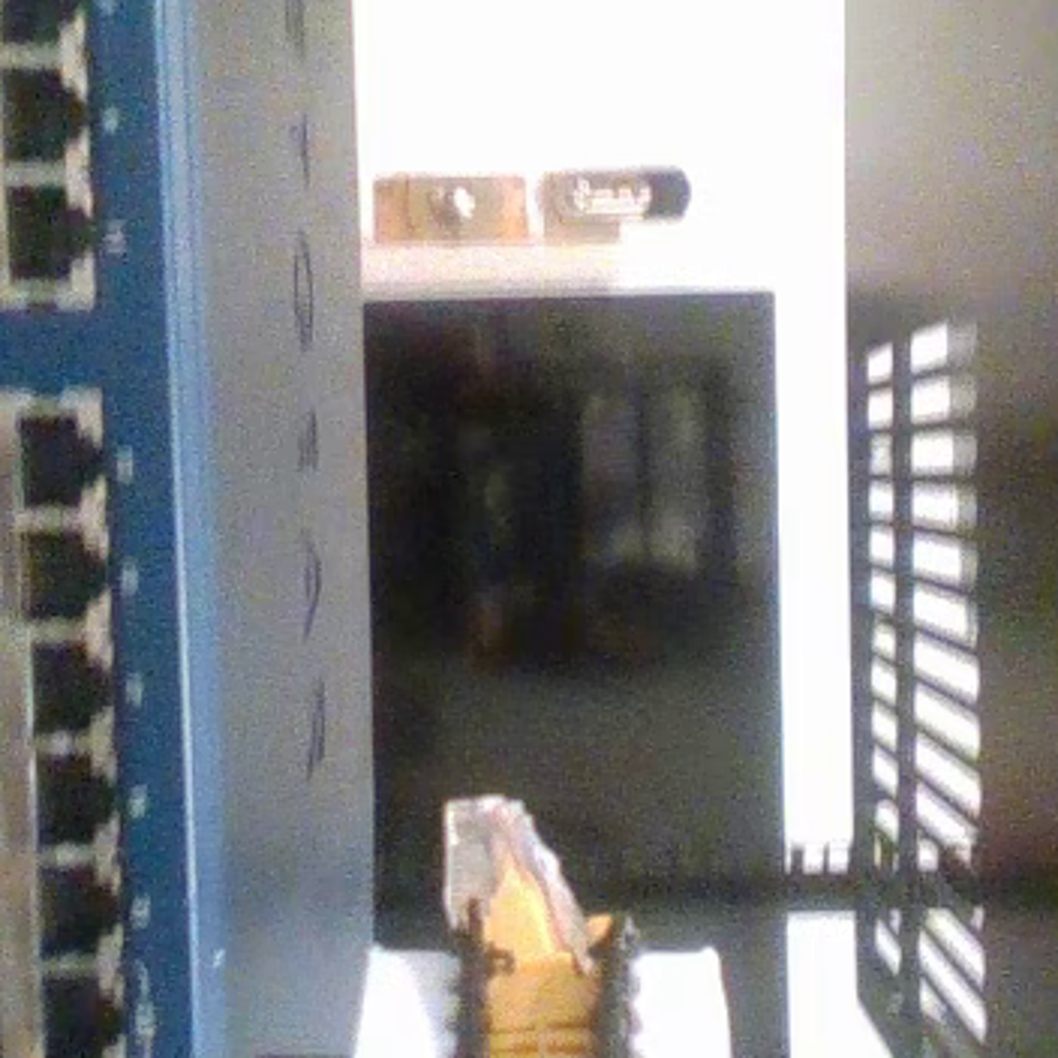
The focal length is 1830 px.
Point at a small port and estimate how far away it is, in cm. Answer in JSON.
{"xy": [67, 575], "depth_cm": 22.9}
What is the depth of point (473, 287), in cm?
85.6
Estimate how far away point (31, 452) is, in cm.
22.7
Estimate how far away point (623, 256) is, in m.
0.852
